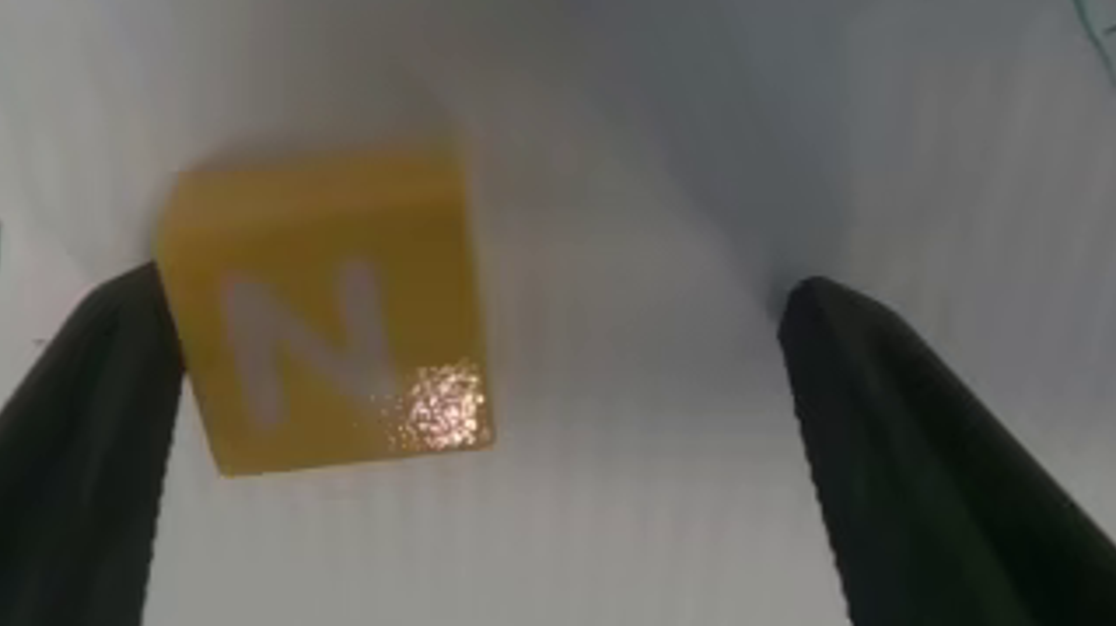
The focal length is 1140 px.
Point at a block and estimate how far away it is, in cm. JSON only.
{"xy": [313, 246], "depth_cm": 10.7}
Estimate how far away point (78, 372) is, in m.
0.103
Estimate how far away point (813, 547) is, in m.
0.141
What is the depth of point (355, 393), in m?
0.114
